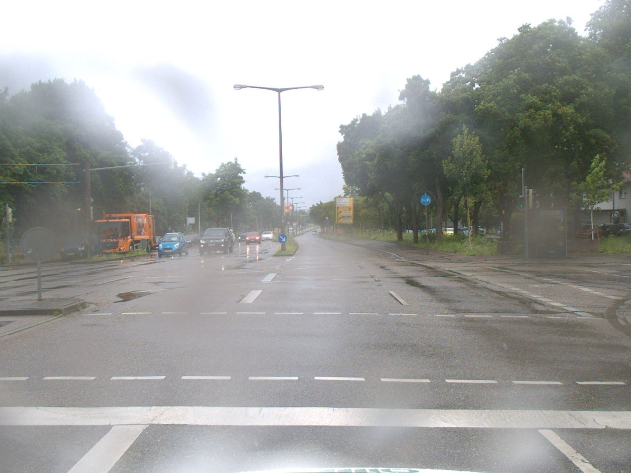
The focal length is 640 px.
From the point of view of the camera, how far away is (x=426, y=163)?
45.8 meters

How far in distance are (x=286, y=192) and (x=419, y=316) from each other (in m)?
28.9

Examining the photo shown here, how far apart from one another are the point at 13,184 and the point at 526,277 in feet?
182

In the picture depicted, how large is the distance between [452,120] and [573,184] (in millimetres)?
8942

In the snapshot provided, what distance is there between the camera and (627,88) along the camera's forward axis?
4103 cm

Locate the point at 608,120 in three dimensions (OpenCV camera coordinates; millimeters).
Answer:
(19653, -7408, 42128)

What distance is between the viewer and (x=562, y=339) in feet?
30.4

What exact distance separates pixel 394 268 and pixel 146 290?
11.0 metres

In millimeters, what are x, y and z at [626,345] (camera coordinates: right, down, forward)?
(4413, 1470, 8903)

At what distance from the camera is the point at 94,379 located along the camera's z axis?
6.56 m

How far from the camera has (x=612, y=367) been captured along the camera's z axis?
735cm

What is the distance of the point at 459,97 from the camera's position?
43213 millimetres

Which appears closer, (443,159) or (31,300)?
(31,300)

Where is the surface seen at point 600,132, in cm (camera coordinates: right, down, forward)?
(1823, -636, 4025)

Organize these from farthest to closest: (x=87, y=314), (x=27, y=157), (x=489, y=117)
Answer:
(x=27, y=157) > (x=489, y=117) > (x=87, y=314)

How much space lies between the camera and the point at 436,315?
1157cm

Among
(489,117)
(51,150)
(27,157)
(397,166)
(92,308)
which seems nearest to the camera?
(92,308)

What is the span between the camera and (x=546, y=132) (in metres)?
41.1

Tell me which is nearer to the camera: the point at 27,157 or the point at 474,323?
the point at 474,323

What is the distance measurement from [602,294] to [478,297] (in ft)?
10.6

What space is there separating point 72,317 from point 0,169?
56401mm

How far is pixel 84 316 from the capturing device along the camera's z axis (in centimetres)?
1154
